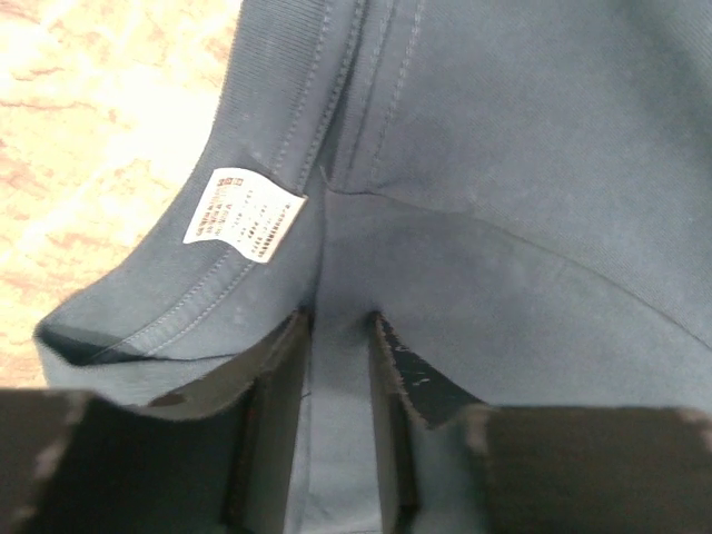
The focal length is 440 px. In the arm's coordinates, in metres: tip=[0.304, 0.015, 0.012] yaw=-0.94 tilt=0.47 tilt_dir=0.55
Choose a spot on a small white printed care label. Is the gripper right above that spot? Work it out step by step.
Small white printed care label: pixel (246, 211)
Spot straight below the gripper: (337, 309)
Offset right in the image ≈ -0.028 m
Offset up in the image ≈ 0.038 m
Image right, in the arm's axes = (cos(yaw), sin(yaw)) = (cos(-0.94), sin(-0.94)) = (0.590, -0.808)
Image up, in the arm's axes = (-sin(yaw), cos(yaw)) = (0.808, 0.590)
Move = offset right · image right + offset up · image up = -0.028 · (0.590, -0.808) + 0.038 · (0.808, 0.590) = (0.014, 0.045) m
New position = tip + move = (0.304, 0.015) + (0.014, 0.045) = (0.318, 0.060) m
Distance to move = √(0.014² + 0.045²) = 0.047 m
Lined up (within 0.02 m)? 0.047 ≥ 0.02, so no
